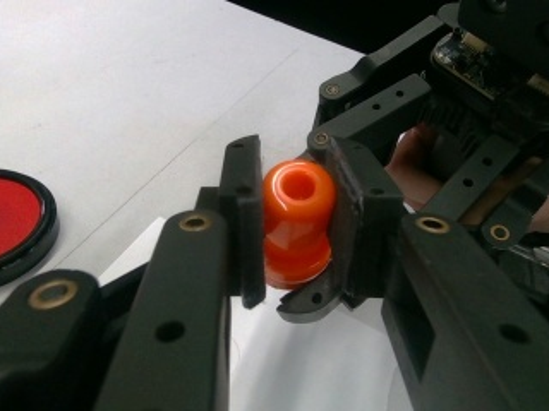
Q1. Depth to the surface at (455, 48), please. No need to be exact.
A1. 129 mm

Q2. quick check: the surface at (530, 132) or the surface at (328, 62) closer to cam?
A2. The surface at (530, 132)

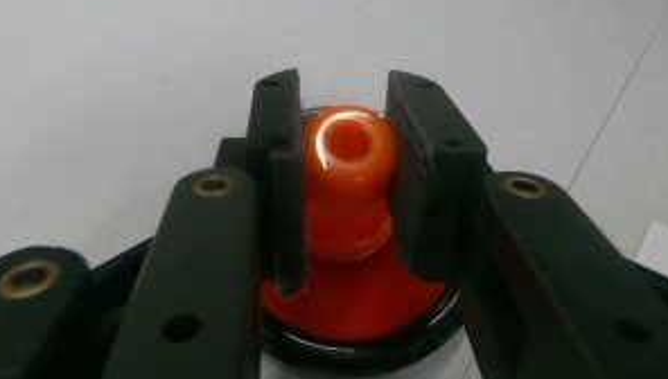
Q3. Depth to the surface at (222, 7), please. No need to be exact.
A3. 165 mm

Q4. quick check: the surface at (156, 113) or the surface at (285, 251) closer to cam?
A4. The surface at (285, 251)

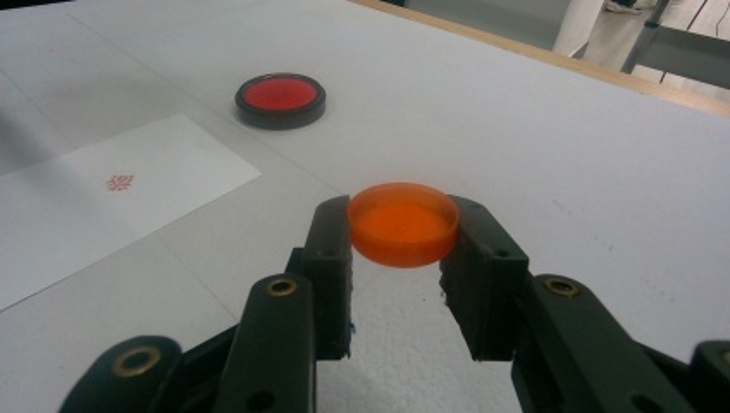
Q5. Depth to the surface at (372, 45), please. No need to be exact.
A5. 398 mm

Q6. quick check: the surface at (331, 370) or the surface at (705, 126) closer to cam?
A6. The surface at (331, 370)

